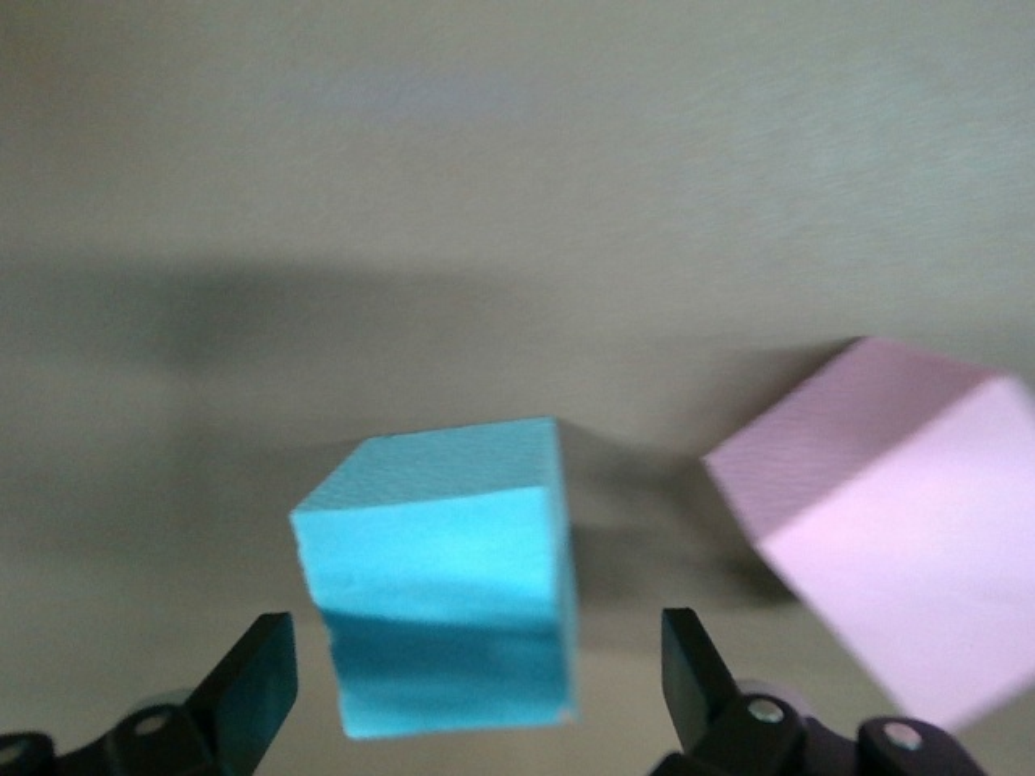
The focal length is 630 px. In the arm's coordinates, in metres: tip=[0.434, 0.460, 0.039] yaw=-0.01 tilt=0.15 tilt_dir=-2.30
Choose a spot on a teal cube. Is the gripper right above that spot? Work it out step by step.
Teal cube: at (440, 571)
Spot straight below the gripper: (480, 618)
Gap right in the picture ~ -0.003 m
Gap up in the picture ~ 0.029 m
Picture right, in the arm's axes = (cos(yaw), sin(yaw)) = (cos(-0.01), sin(-0.01)) = (1.000, -0.010)
Picture up, in the arm's axes = (-sin(yaw), cos(yaw)) = (0.010, 1.000)
Move = gap right * picture right + gap up * picture up = -0.003 * (1.000, -0.010) + 0.029 * (0.010, 1.000) = (-0.003, 0.029) m
Target = tip + move = (0.434, 0.460) + (-0.003, 0.029) = (0.431, 0.489) m
Distance to move = sqrt((-0.003)**2 + 0.029**2) = 0.029 m
Lined up (within 0.02 m)? 0.029 >= 0.02, so no
